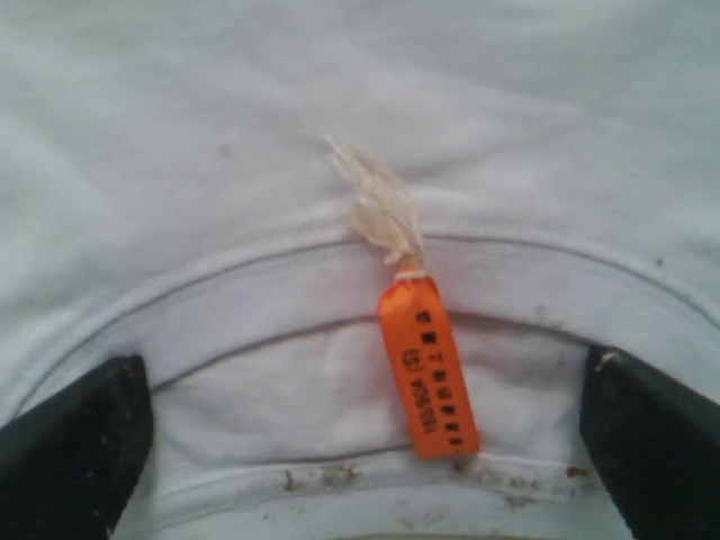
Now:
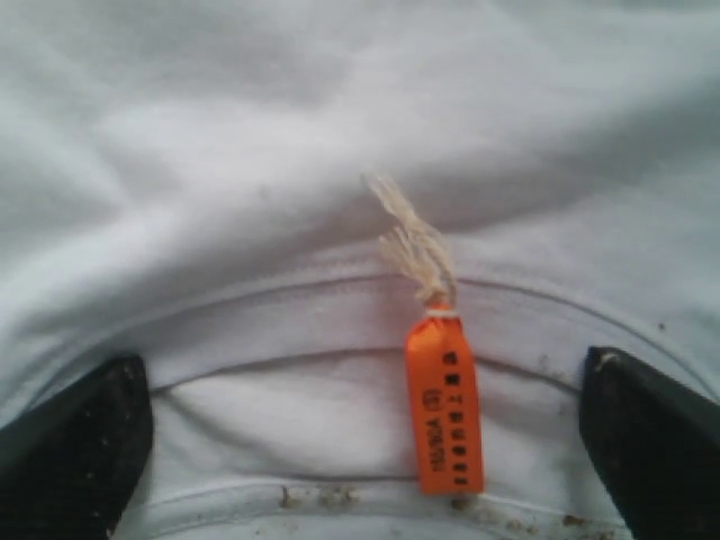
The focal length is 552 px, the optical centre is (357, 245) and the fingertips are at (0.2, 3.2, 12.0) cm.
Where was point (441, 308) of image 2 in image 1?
[410, 270]
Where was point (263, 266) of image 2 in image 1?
[237, 235]
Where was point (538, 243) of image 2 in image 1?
[520, 190]
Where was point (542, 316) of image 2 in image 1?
[534, 266]
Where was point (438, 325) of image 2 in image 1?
[408, 287]
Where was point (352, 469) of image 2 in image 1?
[353, 445]
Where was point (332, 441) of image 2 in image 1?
[331, 418]
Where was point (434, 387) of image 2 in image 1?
[412, 348]
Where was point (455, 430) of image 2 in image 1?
[440, 389]
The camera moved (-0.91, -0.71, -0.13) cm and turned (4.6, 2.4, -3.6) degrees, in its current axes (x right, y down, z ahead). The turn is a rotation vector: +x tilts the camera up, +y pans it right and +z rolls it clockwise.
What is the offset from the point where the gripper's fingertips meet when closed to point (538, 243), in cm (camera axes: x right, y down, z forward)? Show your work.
Match in image 1: (520, 190)
Lens distortion: small
Without the rotation = (520, 190) rotated by (-4.6, -2.4, 3.6) degrees = (496, 244)
Disparity in x = 496 − 538 = -42 px
Pixels from centre = 496 − 357 = 139 px
Depth = (focal length × move right − pixels from centre × move ahead) ÷ disparity = (552 × (-0.91) − 139 × (-0.13)) ÷ (-42) = (-502.32 − (-18.07)) ÷ (-42) = -484.25 ÷ (-42) = 11.5 cm
Right of the camera = (x − centre x) × depth ÷ focal length = (538 − 357) × 11.5 ÷ 552 = 3.8 cm
Down from the camera = (y − centre y) × depth ÷ focal length = (243 − 245) × 11.5 ÷ 552 = 0.0 cm
Offset = (right, down, depth) − fingertips = (3.8, 0.0, 11.5) − (0.2, 3.2, 12.0) = (3.6, -3.2, -0.5) cm
Between the fingers? no
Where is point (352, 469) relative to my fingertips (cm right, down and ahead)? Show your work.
Match in image 1: (353, 445)
Lens distortion: small
Without the rotation = (353, 445) rotated by (-4.6, -2.4, 3.6) degrees = (315, 496)
Disparity in x = 315 − 352 = -37 px
Pixels from centre = 315 − 357 = -42 px
Depth = (focal length × move right − pixels from centre × move ahead) ÷ disparity = (552 × (-0.91) − (-42) × (-0.13)) ÷ (-37) = (-502.32 − 5.46) ÷ (-37) = -507.78 ÷ (-37) = 13.7 cm
Right of the camera = (x − centre x) × depth ÷ focal length = (352 − 357) × 13.7 ÷ 552 = -0.1 cm
Down from the camera = (y − centre y) × depth ÷ focal length = (469 − 245) × 13.7 ÷ 552 = 5.6 cm
Offset = (right, down, depth) − fingertips = (-0.1, 5.6, 13.7) − (0.2, 3.2, 12.0) = (-0.3, 2.4, 1.7) cm
Between the fingers? no
